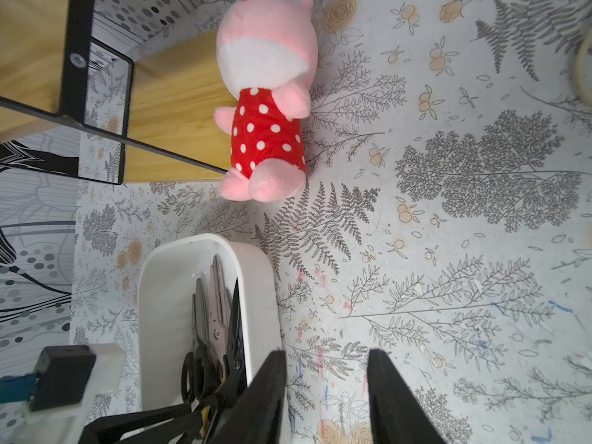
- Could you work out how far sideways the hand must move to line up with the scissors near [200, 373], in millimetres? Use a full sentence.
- The arm's lateral step to align the jaws with the scissors near [200, 373] is 151mm left.
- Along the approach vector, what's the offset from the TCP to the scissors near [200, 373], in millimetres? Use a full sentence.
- Moving straight along its axis, the tool tip reaches the level of the scissors near [200, 373] after 125mm.
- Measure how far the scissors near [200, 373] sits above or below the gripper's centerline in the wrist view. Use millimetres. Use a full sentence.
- The vertical component of the scissors near [200, 373]'s offset from the gripper axis, in the wrist image, is 194mm down.
